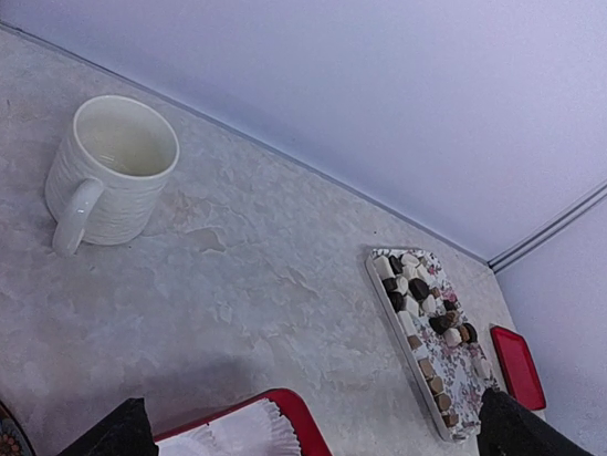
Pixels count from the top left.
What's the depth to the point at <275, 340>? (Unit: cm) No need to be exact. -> 37 cm
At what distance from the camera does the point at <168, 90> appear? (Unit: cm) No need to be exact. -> 48 cm
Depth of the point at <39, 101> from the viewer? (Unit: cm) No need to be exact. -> 33 cm
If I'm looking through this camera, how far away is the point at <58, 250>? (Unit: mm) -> 253 mm
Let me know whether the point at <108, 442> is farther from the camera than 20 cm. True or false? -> false
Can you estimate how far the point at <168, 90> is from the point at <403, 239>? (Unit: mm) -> 449 mm
